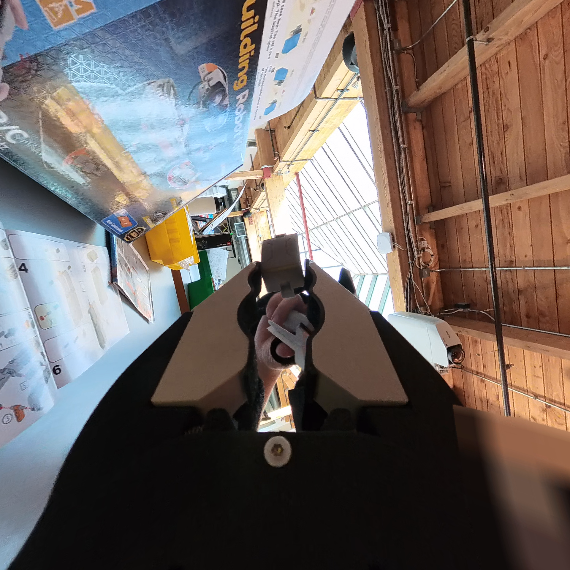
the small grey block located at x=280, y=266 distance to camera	5.3 in
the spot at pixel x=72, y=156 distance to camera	7.0 in
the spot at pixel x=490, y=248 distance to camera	77.3 in
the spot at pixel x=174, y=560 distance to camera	1.5 in
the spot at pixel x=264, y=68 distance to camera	14.2 in
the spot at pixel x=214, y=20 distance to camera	6.7 in
